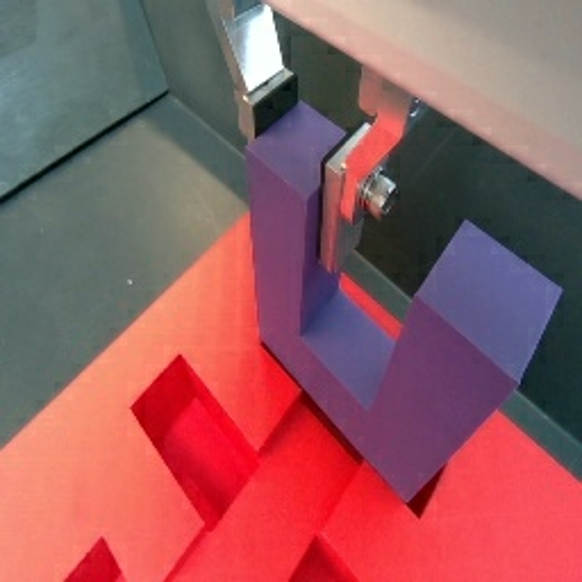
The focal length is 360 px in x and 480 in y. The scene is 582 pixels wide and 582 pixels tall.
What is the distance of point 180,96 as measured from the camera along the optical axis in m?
0.40

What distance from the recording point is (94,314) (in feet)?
0.90

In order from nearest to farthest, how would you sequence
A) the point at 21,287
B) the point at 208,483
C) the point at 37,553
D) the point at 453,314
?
the point at 453,314 → the point at 37,553 → the point at 208,483 → the point at 21,287

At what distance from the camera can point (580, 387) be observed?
0.22m

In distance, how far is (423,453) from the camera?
0.465 ft

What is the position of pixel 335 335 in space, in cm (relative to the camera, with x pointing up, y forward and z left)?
(-1.7, 17.6, -2.5)

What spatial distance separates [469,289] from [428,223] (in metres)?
0.17

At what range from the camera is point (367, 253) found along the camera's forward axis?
297 millimetres

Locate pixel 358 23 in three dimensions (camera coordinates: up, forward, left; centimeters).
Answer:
(4.3, 7.5, -1.6)

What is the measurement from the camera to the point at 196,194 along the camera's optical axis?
33.5cm

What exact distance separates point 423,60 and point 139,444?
17.4cm

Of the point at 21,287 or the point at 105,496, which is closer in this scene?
the point at 105,496

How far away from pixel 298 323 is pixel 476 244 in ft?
0.26

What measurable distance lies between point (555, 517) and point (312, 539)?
113mm

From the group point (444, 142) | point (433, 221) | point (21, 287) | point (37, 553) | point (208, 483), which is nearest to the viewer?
point (37, 553)

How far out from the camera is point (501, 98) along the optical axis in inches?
2.40

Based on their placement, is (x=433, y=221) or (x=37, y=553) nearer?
(x=37, y=553)

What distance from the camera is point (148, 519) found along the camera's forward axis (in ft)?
0.53

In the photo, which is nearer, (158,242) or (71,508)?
(71,508)

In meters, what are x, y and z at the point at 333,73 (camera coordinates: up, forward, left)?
(0.123, 0.267, -0.037)

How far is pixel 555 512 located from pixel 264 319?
15.4cm

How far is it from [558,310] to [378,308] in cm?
11.4

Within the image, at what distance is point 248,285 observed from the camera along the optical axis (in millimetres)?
222
